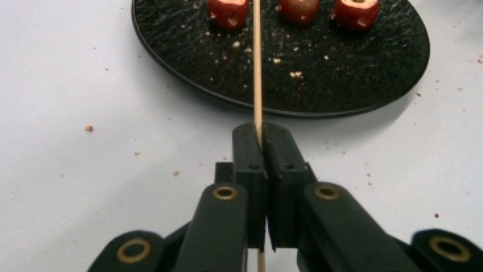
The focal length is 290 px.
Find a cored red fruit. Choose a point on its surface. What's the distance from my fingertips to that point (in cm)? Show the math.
Where the fingertips would meet: at (253, 149), depth ≈ 11.4 cm
Cored red fruit: at (355, 9), depth ≈ 19.8 cm
Forward = object depth - fingertip depth = 19.8 - 11.4 = 8.4 cm
Right of the fingertips ≈ 7.9 cm
Down from the fingertips ≈ -9.2 cm
Straight-line distance = √(forward² + right² + down²) = √(8.4² + 7.9² + (-9.2)²) = 14.8 cm
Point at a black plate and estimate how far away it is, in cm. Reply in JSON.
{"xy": [359, 69], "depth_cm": 18.6}
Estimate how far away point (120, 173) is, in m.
0.145
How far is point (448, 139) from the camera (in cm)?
17.5
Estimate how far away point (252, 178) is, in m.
0.077
